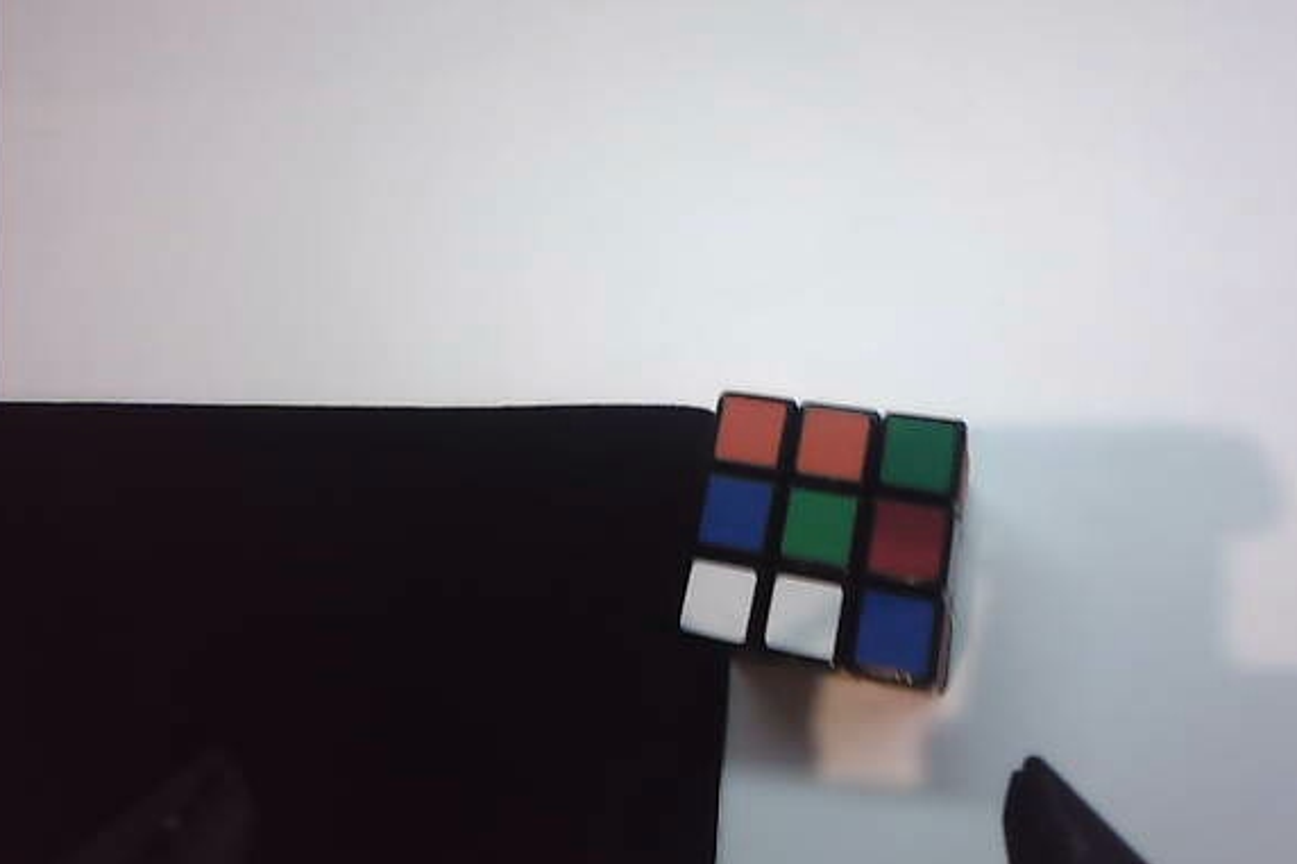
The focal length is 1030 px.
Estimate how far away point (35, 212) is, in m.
0.40
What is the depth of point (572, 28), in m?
0.36
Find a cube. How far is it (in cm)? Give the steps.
Location: (831, 536)
Edges: (812, 664), (844, 410)
Size in the image = √((844 − 812)² + (664 − 410)²) = 256 px
Real size ≈ 5.7 cm
Distance from the camera = focal length × real size ÷ size in the image = 1030 × 5.7 ÷ 256 = 22.9 cm
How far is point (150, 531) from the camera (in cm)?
33.5
